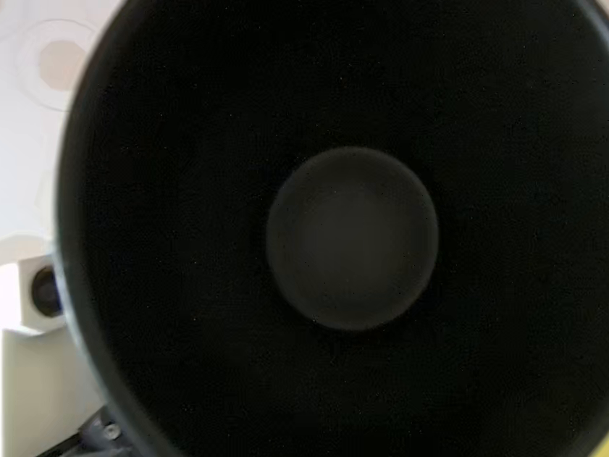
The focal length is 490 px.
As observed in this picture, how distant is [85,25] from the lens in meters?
0.65

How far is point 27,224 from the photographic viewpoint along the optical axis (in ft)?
2.17

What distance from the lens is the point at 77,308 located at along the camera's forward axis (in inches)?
2.65

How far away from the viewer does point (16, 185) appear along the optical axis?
2.139 feet

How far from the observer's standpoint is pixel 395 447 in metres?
0.09

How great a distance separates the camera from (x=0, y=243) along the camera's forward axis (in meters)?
0.66

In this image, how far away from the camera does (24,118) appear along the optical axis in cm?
64.6

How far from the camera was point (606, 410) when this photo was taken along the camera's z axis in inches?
2.46
